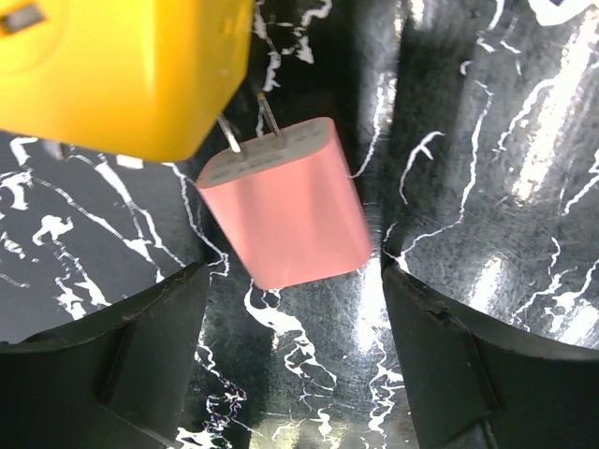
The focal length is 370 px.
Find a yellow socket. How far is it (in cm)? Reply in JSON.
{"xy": [123, 70], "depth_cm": 5.0}
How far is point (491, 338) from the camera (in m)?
0.077
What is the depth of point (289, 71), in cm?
10.5
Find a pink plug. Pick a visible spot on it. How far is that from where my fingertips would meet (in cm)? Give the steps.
Where the fingertips would meet: pixel (296, 275), depth ≈ 14.9 cm
Pink plug: pixel (285, 200), depth ≈ 10.5 cm
Forward = object depth − fingertip depth = 10.5 − 14.9 = -4.4 cm
Right of the fingertips ≈ -0.2 cm
Down from the fingertips ≈ -2.7 cm
Straight-line distance = √(forward² + right² + down²) = √((-4.4)² + (-0.2)² + (-2.7)²) = 5.2 cm
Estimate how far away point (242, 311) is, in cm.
17.2
